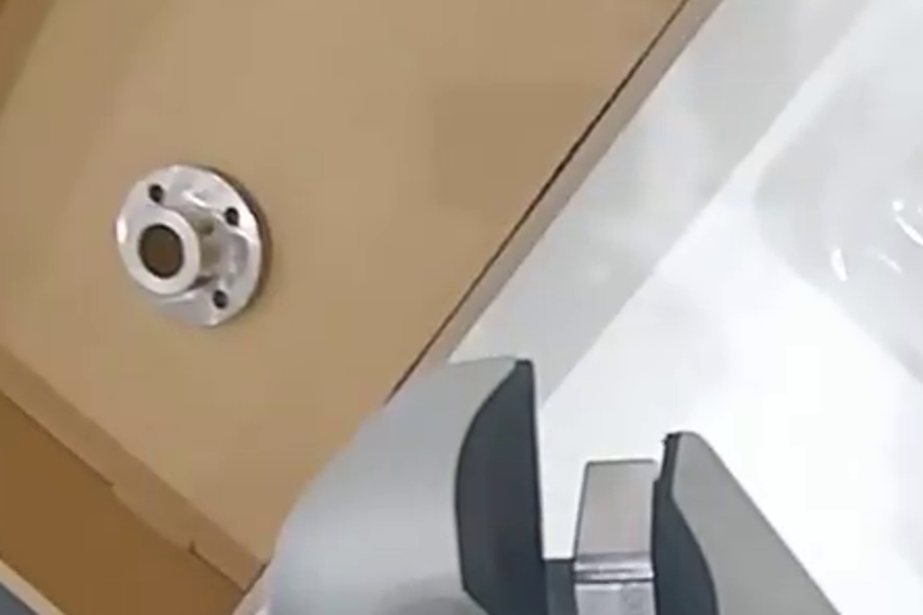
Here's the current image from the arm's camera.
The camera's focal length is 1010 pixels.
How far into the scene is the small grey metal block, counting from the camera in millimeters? approximately 119 millimetres
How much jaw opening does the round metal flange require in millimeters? approximately 59 millimetres
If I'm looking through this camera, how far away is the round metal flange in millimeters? approximately 349 millimetres
